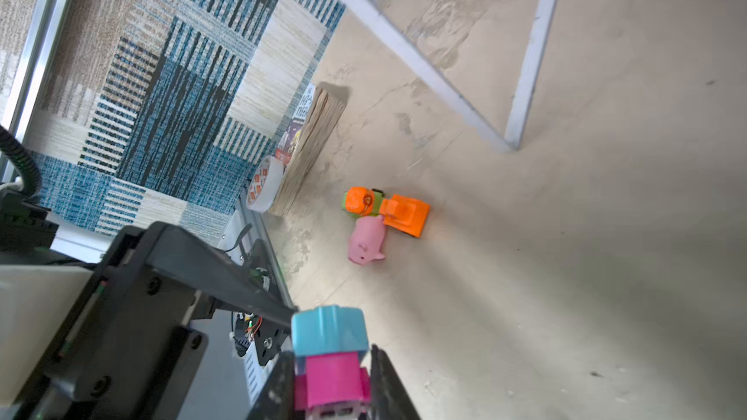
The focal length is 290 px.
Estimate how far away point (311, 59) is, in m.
0.641
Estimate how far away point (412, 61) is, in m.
0.155
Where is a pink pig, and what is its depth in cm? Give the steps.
Position in the image: (368, 235)
Endpoints: (349, 240), (383, 240)
Span in pixels = 383 - 349 = 34 px
True span: about 3.2 cm
Distance = focal length * true span / span in pixels = 290 * 3.2 / 34 = 27.3 cm
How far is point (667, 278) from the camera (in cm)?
14.0
